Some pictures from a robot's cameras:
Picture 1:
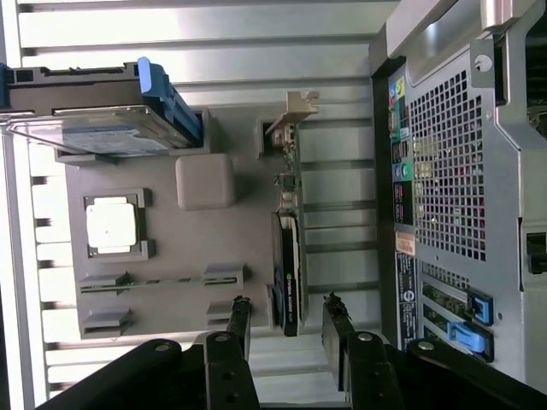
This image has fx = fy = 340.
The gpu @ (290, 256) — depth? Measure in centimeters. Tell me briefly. The depth is 24.2 cm.
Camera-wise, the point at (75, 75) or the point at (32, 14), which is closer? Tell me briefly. That would be the point at (75, 75).
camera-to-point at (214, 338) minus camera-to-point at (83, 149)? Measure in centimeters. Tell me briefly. Just about -15.0 cm.
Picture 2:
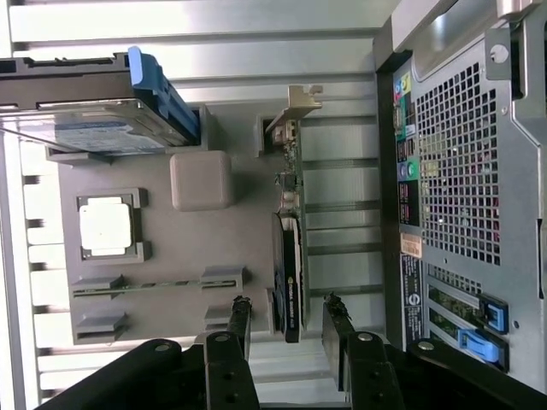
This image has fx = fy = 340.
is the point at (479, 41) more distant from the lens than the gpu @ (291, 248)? no
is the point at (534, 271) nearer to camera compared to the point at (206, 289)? yes
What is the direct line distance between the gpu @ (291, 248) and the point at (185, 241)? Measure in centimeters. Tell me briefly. About 11.6 cm, straight-line.
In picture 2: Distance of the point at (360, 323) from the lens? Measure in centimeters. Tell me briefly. Looks like 31.7 cm.
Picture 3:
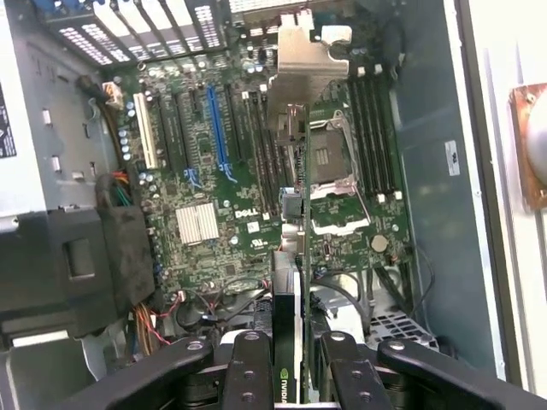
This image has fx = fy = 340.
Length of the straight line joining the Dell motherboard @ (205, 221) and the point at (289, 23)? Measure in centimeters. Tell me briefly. Just about 23.9 cm.
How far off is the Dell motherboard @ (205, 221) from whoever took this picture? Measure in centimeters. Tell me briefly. 39.1 cm or so.
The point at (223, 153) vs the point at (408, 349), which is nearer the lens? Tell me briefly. The point at (408, 349) is closer.
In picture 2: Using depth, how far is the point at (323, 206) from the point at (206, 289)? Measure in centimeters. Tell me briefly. I get 12.8 cm.
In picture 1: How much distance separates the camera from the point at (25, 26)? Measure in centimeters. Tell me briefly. About 31.2 cm.
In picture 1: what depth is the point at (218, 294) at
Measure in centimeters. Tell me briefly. I'd estimate 31.6 cm.
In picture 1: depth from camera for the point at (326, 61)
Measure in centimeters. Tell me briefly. Roughly 31.9 cm.
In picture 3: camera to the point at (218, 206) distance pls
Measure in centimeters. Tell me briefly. Its depth is about 39.9 cm.
